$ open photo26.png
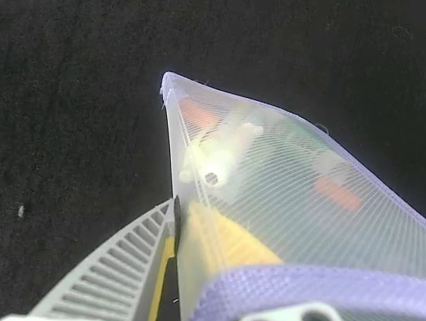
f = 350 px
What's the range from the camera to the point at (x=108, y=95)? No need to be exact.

0.27 m

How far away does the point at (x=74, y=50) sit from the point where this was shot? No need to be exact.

0.26 m

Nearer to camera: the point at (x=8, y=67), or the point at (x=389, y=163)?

The point at (x=8, y=67)

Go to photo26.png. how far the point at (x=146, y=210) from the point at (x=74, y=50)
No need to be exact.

0.13 m

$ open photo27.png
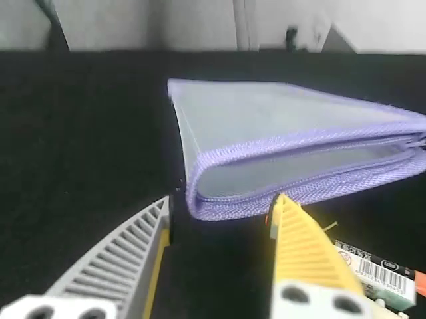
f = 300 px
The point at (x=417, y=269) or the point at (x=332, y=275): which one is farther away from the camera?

The point at (x=417, y=269)

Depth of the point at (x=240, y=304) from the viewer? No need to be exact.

0.20 m

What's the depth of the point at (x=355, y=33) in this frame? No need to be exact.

1.28 m

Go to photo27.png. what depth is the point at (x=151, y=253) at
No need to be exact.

0.10 m

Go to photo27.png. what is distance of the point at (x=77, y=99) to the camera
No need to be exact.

0.31 m

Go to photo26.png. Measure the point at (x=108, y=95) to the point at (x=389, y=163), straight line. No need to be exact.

0.24 m

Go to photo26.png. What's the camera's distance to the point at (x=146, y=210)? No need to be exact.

0.27 m

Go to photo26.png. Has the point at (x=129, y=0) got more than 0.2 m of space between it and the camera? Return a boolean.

True

